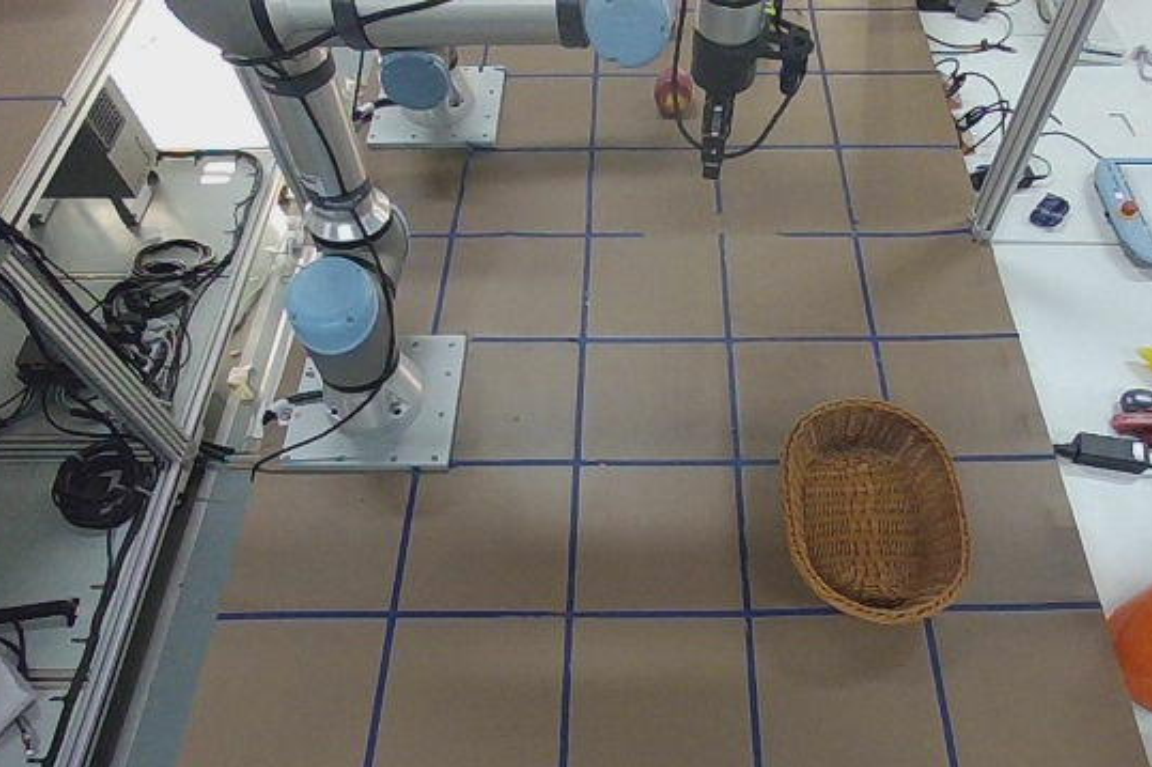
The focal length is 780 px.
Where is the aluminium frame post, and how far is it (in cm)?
(1065, 50), 110.0 cm
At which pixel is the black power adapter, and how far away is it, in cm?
(1088, 445), 126.1 cm
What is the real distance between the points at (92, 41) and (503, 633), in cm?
166.8
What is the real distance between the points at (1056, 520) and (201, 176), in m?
2.677
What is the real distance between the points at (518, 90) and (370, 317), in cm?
86.2
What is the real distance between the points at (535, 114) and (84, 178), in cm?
152.0
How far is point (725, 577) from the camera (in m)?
1.089
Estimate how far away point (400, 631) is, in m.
1.055
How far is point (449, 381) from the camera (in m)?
1.252
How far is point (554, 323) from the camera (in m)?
1.322
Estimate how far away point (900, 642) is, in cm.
103.9
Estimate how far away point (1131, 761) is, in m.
0.964
